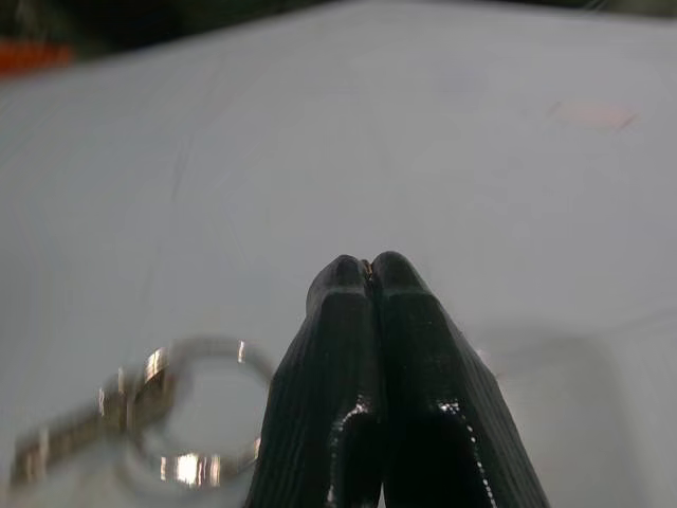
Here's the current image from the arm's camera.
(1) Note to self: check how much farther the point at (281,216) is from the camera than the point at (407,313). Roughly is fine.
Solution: About 11cm
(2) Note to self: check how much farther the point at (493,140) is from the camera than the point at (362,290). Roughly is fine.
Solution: About 17cm
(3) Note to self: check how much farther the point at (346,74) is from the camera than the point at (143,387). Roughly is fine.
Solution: About 23cm
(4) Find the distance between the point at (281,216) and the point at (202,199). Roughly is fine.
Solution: About 4cm
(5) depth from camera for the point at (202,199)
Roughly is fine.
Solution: About 20cm
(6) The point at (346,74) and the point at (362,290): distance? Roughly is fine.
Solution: About 31cm
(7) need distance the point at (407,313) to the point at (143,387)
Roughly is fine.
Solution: About 8cm
